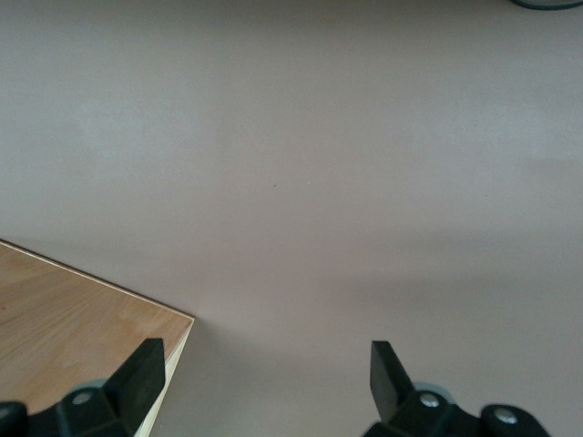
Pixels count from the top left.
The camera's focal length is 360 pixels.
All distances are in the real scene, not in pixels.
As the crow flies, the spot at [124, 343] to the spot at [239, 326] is 17.3 cm.
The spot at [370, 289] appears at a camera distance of 59.6 cm.
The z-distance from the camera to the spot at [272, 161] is 56.2 cm.
